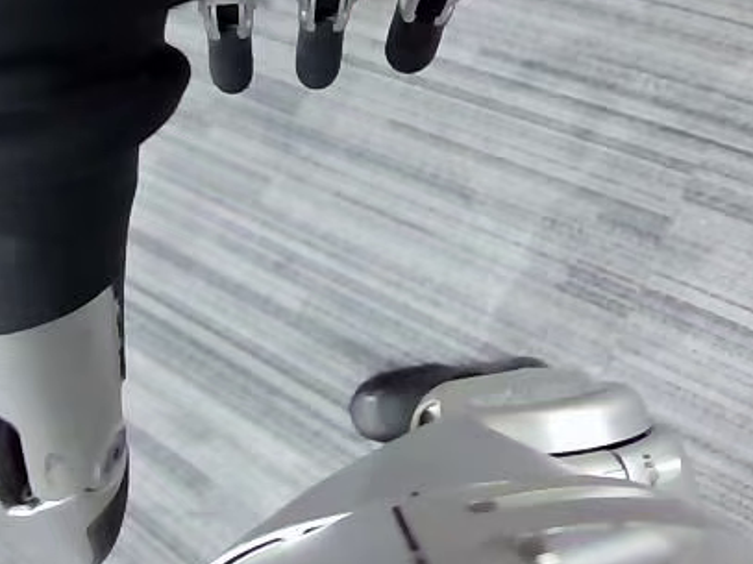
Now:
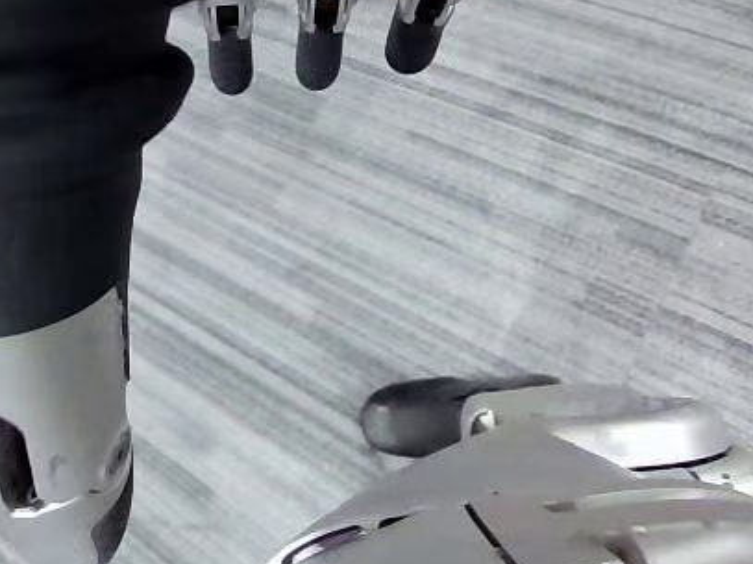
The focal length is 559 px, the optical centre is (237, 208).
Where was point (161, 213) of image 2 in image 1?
[153, 210]
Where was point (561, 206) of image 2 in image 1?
[543, 190]
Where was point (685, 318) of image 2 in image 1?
[668, 298]
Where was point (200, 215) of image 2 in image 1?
[190, 212]
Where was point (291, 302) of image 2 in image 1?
[280, 294]
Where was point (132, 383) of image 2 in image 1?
[129, 379]
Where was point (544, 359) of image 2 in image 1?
[528, 343]
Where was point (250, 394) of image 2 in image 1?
[243, 385]
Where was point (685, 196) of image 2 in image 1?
[668, 175]
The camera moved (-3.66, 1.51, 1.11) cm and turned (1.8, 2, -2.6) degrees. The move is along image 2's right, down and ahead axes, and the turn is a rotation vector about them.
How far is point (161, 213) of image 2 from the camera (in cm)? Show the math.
Same point in image 1: (153, 210)
Lens distortion: small
Corrected for the turn = (153, 210) rotated by (-1.8, -2, 2.6) degrees = (132, 223)
Shift in x = 132 - 161 = -29 px
Pixels from centre = 132 - 237 = -105 px
Depth = (focal length * move right - pixels from centre * move ahead) / shift = (559 * (-3.66) - (-105) * 1.11) / (-29) = (-2045.94 - (-116.55)) / (-29) = -1929.39 / (-29) = 66.5 cm
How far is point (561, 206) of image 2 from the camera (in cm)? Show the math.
Same point in image 1: (543, 190)
Lens distortion: small
Corrected for the turn = (543, 190) rotated by (-1.8, -2, 2.6) degrees = (518, 221)
Shift in x = 518 - 561 = -43 px
Pixels from centre = 518 - 237 = 281 px
Depth = (focal length * move right - pixels from centre * move ahead) / shift = (559 * (-3.66) - 281 * 1.11) / (-43) = (-2045.94 - 311.91) / (-43) = -2357.85 / (-43) = 54.8 cm
